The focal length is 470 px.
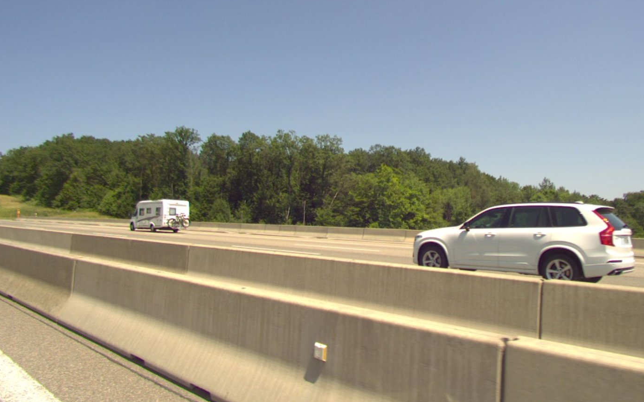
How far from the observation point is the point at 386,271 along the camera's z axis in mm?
11754

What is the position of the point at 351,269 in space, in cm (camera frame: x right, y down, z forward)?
(80, 177, 1237)

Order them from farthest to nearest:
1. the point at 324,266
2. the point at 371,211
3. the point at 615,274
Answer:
the point at 371,211 → the point at 324,266 → the point at 615,274

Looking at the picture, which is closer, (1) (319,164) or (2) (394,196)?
(2) (394,196)

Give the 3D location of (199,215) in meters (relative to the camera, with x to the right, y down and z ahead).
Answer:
(-9.40, 1.09, 37.17)

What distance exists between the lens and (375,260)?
15568 mm

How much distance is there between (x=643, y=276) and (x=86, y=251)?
464 inches

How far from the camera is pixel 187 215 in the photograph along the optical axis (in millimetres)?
36491

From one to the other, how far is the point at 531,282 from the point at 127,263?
850 centimetres

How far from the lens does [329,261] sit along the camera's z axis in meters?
15.1

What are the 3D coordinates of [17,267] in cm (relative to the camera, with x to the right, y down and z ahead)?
(-515, 109, 842)

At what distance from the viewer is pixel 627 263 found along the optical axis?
7.87 metres

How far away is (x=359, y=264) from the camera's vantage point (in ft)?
45.7

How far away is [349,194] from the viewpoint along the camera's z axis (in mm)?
77142

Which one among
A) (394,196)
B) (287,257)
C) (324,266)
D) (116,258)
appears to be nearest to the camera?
(116,258)

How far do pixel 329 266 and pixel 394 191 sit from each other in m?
56.5

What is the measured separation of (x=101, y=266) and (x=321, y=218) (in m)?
70.0

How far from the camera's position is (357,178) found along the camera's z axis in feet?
259

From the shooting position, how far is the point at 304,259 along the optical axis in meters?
15.5

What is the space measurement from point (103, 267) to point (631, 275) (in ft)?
34.2

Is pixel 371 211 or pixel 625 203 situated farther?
pixel 371 211

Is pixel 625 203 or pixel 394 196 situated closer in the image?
pixel 625 203

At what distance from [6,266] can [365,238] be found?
23.7m
